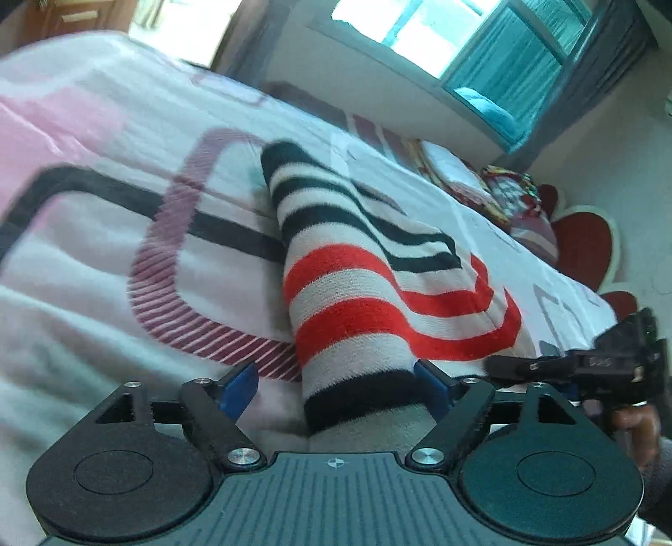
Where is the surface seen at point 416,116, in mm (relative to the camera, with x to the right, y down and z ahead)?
(479, -1039, 1654)

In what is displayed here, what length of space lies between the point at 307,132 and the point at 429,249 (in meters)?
0.20

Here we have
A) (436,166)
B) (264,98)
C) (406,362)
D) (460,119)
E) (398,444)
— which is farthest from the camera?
(460,119)

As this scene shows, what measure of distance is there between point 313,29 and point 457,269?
163.9 centimetres

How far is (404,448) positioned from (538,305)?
48.8 centimetres

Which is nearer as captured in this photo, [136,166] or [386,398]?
[386,398]

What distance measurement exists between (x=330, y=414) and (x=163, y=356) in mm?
83

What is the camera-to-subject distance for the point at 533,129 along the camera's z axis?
64.94 inches

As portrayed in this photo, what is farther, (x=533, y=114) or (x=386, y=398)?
(x=533, y=114)

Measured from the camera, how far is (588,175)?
5.212ft

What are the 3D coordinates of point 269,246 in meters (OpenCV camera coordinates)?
(-0.046, -0.028, 0.210)

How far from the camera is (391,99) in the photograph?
1559 mm

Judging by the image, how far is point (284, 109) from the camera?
34.1 centimetres

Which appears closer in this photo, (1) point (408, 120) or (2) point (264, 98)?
(2) point (264, 98)

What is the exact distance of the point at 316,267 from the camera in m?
0.15

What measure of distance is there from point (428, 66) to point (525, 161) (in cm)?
97.1

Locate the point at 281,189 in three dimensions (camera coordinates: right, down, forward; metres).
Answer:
(-0.038, -0.066, 0.200)

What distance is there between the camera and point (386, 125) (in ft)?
5.51

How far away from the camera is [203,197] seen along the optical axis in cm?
20.0

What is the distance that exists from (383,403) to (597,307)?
1.04 m

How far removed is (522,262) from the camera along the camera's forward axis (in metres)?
0.55

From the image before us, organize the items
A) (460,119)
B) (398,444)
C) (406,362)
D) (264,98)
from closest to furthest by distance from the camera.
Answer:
(398,444)
(406,362)
(264,98)
(460,119)

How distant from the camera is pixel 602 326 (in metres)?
0.68
